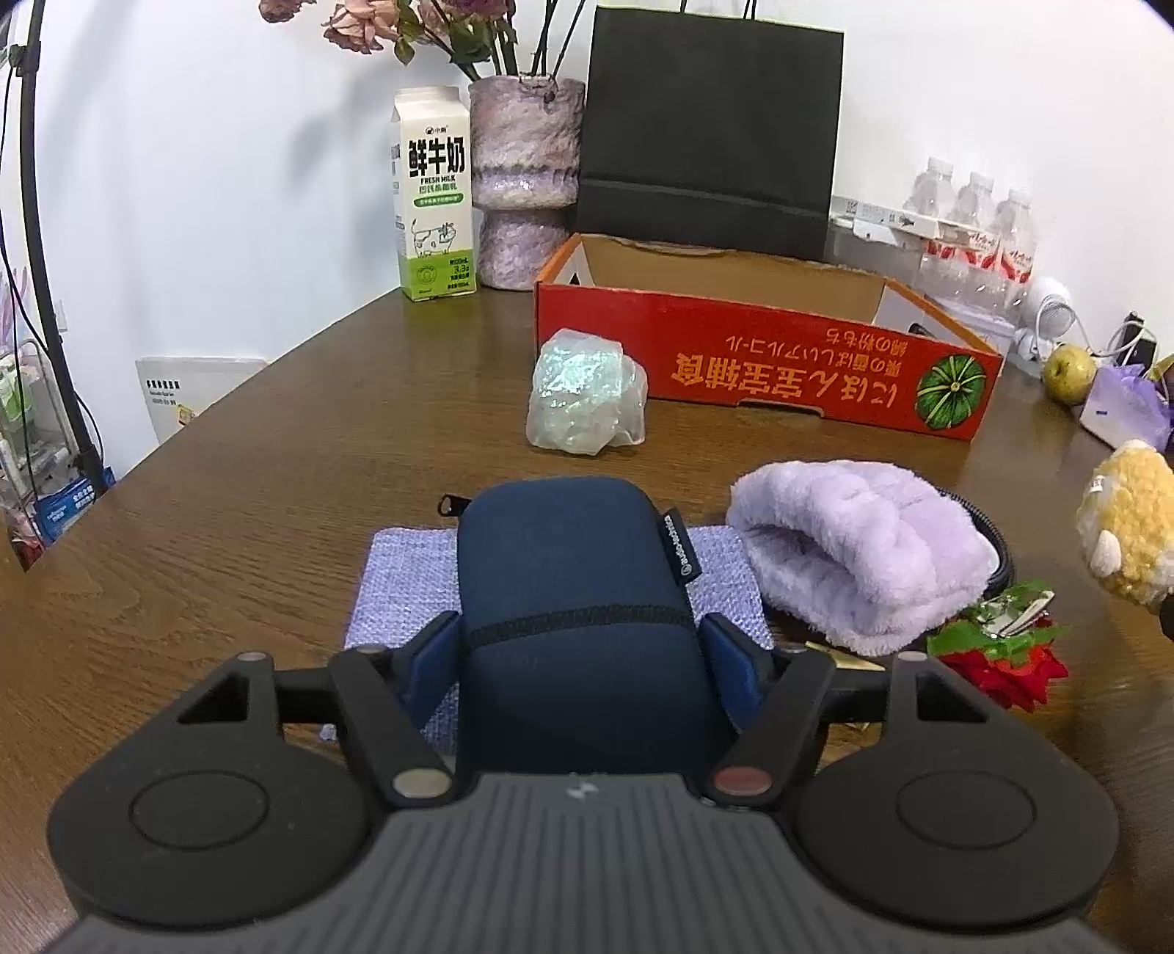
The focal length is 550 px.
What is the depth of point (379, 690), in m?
0.082
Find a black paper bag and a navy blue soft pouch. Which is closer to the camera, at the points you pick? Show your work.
Black paper bag: pixel (711, 120), depth ~ 43.3 cm
Navy blue soft pouch: pixel (580, 667), depth ~ 13.1 cm
Comparison: 13.1 < 43.3
Closer to the camera: navy blue soft pouch
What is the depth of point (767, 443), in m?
0.306
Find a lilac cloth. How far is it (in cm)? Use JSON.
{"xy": [858, 548], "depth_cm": 14.5}
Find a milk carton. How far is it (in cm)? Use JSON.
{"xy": [430, 120], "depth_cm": 43.2}
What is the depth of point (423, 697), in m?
0.107
